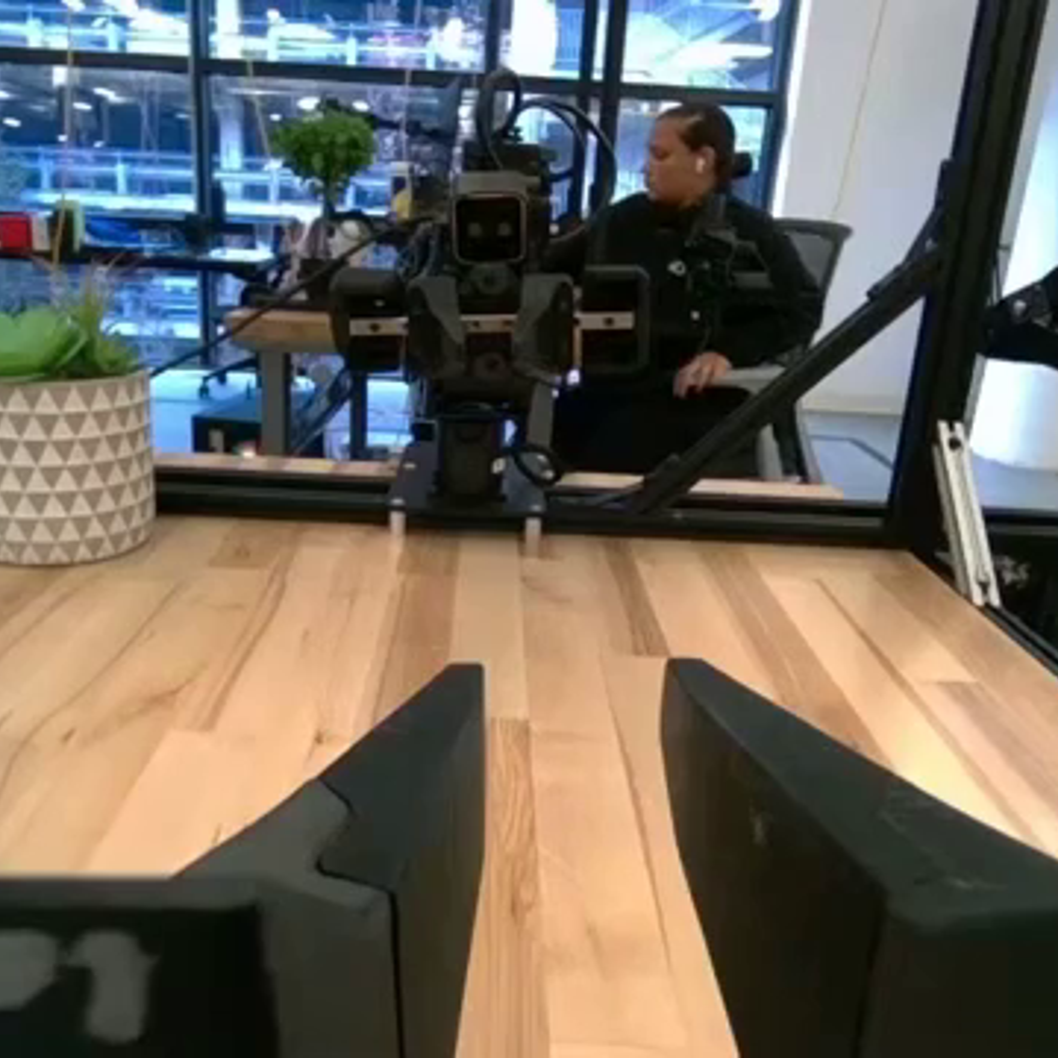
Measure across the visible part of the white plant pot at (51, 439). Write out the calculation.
Physical size: about 12.2 cm
Opposite edges: (49, 383), (54, 562)
Size in the image = sqrt((54 - 49)^2 + (562 - 383)^2) = 179 px
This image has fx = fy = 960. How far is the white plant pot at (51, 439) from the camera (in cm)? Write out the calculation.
Distance = focal length * physical size / size in the image = 960 * 12.2 / 179 = 65.4 cm
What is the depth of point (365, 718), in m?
0.484
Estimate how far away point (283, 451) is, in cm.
214.0
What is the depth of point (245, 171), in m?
3.929
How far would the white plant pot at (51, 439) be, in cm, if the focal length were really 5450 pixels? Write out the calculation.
Distance = focal length * physical size / size in the image = 5450 * 12.2 / 179 = 371.5 cm
